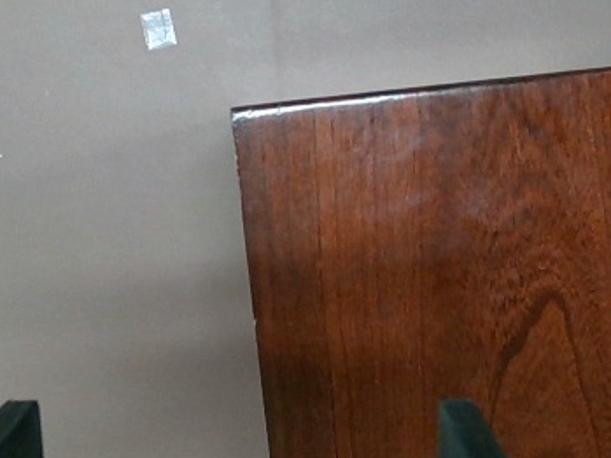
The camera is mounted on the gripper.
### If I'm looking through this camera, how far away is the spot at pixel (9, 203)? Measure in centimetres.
54.8 cm

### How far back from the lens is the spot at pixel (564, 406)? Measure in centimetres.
37.8 cm

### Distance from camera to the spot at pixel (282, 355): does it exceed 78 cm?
nope

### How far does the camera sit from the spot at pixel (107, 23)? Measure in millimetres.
532 mm

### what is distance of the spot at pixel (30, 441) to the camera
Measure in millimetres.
147 mm

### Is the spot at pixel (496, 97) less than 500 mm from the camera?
yep

